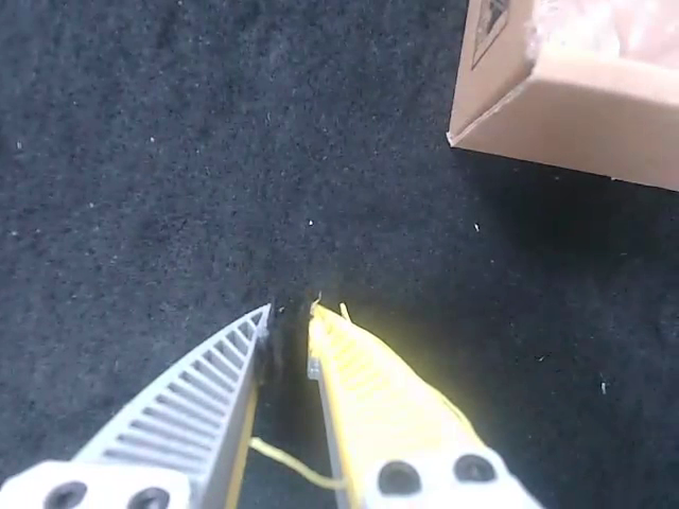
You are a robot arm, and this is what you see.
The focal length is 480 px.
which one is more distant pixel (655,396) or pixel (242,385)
pixel (655,396)
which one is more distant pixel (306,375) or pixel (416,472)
pixel (306,375)
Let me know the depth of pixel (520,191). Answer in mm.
around 140 mm
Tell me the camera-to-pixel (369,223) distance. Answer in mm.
around 138 mm
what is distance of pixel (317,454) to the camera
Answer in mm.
around 132 mm
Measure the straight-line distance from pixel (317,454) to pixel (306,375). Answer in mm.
around 22 mm
